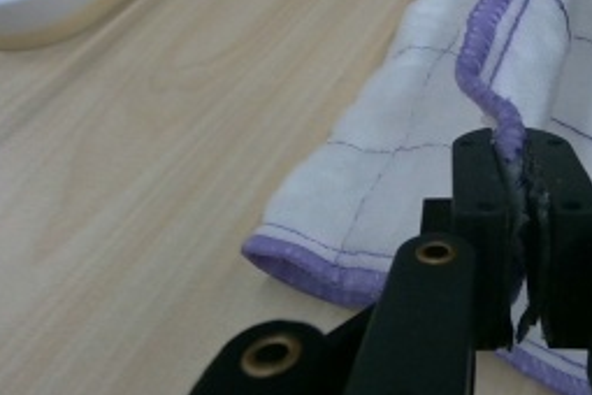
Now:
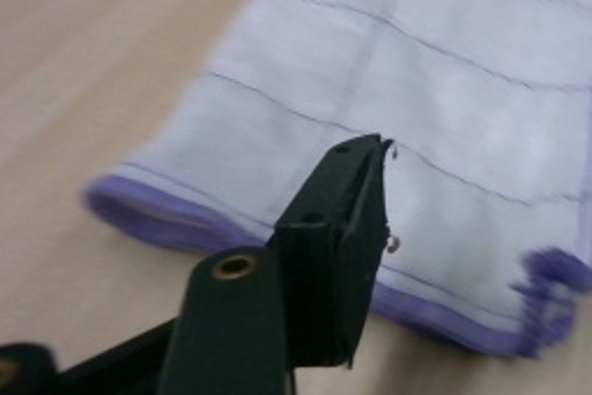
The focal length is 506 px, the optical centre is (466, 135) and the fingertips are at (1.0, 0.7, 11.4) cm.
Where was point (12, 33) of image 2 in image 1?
[202, 126]
